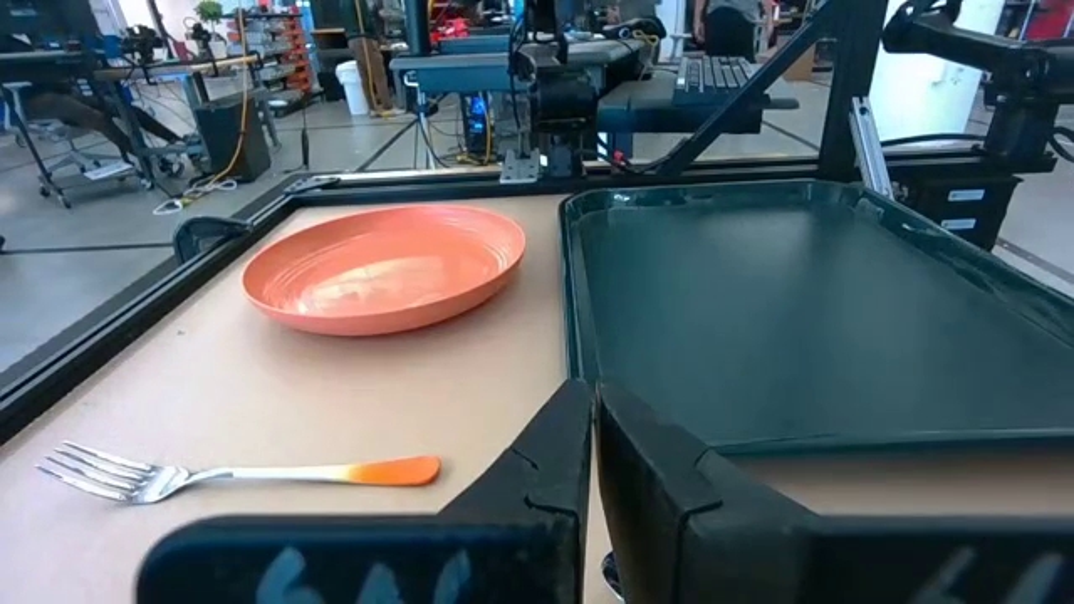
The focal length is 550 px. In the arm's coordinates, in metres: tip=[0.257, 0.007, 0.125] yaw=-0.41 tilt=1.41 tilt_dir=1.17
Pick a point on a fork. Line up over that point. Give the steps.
Fork: at (237, 479)
Where the gripper would land: below the image
Gap right in the image ~ -0.190 m
Gap up in the image ~ 0.131 m
Image right, in the arm's axes = (cos(yaw), sin(yaw)) = (cos(-0.41), sin(-0.41)) = (0.917, -0.399)
Image up, in the arm's axes = (-sin(yaw), cos(yaw)) = (0.399, 0.917)
Move = gap right * image right + gap up * image up = -0.190 * (0.917, -0.399) + 0.131 * (0.399, 0.917) = (-0.122, 0.196) m
Target = tip + move = (0.257, 0.007) + (-0.122, 0.196) = (0.135, 0.203) m
Distance to move = sqrt((-0.122)**2 + 0.196**2) = 0.231 m
Lined up before the move (within 0.02 m)? 0.231 >= 0.02, so no
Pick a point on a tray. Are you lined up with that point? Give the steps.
Tray: at (806, 319)
Where the gripper would land: below the image
Gap right in the image ~ 0.180 m
Gap up in the image ~ 0.264 m
Image right, in the arm's axes = (cos(yaw), sin(yaw)) = (cos(-0.41), sin(-0.41)) = (0.917, -0.399)
Image up, in the arm's axes = (-sin(yaw), cos(yaw)) = (0.399, 0.917)
Move = gap right * image right + gap up * image up = 0.180 * (0.917, -0.399) + 0.264 * (0.399, 0.917) = (0.270, 0.170) m
Target = tip + move = (0.257, 0.007) + (0.270, 0.170) = (0.527, 0.177) m
Distance to move = sqrt(0.270**2 + 0.170**2) = 0.319 m
Lined up (within 0.02 m)? 0.319 >= 0.02, so no
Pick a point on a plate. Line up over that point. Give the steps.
Plate: at (388, 270)
Where the gripper would land: below the image
Gap right in the image ~ -0.162 m
Gap up in the image ~ 0.375 m
Image right, in the arm's axes = (cos(yaw), sin(yaw)) = (cos(-0.41), sin(-0.41)) = (0.917, -0.399)
Image up, in the arm's axes = (-sin(yaw), cos(yaw)) = (0.399, 0.917)
Move = gap right * image right + gap up * image up = -0.162 * (0.917, -0.399) + 0.375 * (0.399, 0.917) = (0.001, 0.409) m
Target = tip + move = (0.257, 0.007) + (0.001, 0.409) = (0.258, 0.416) m
Distance to move = sqrt(0.001**2 + 0.409**2) = 0.409 m
Lined up before the move (within 0.02 m)? 0.409 >= 0.02, so no
